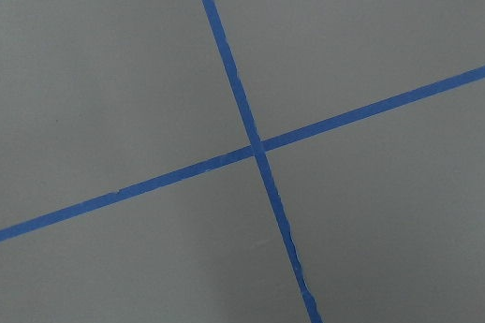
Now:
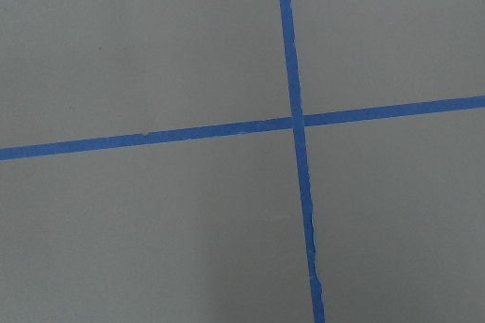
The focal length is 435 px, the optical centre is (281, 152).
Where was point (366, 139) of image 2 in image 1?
[326, 151]
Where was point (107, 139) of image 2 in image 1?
[81, 204]
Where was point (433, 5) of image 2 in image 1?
[360, 11]
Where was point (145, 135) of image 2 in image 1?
[117, 192]
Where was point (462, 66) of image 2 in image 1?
[401, 62]
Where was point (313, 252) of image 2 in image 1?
[299, 268]
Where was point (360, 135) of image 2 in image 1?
[319, 148]
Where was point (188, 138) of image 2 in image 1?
[158, 186]
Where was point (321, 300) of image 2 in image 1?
[317, 312]
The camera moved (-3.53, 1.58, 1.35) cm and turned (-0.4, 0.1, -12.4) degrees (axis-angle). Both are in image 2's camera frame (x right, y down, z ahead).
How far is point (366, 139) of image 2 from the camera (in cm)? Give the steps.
Same point in image 1: (326, 151)
Lens distortion: small
Without the rotation = (326, 151) rotated by (0.4, -0.1, 12.4) degrees = (325, 158)
Parallax in x = 325 - 366 = -41 px
Pixels from centre = 325 - 281 = 44 px
Depth = (focal length * move right - pixels from centre * move ahead) / parallax = (435 * (-3.53) - 44 * 1.35) / (-41) = (-1535.55 - 59.4) / (-41) = -1594.95 / (-41) = 38.9 cm
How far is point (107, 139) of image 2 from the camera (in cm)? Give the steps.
Same point in image 1: (81, 204)
Lens distortion: small
Without the rotation = (81, 204) rotated by (0.4, -0.1, 12.4) degrees = (74, 157)
Parallax in x = 74 - 107 = -33 px
Pixels from centre = 74 - 281 = -207 px
Depth = (focal length * move right - pixels from centre * move ahead) / parallax = (435 * (-3.53) - (-207) * 1.35) / (-33) = (-1535.55 - (-279.45)) / (-33) = -1256.1 / (-33) = 38.1 cm
